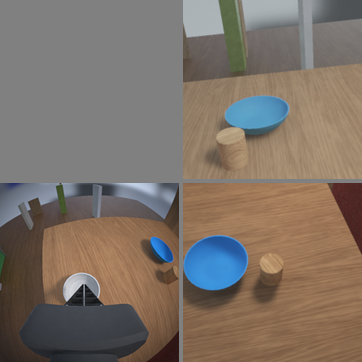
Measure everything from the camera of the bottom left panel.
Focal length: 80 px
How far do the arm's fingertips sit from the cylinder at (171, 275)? 12.9 inches
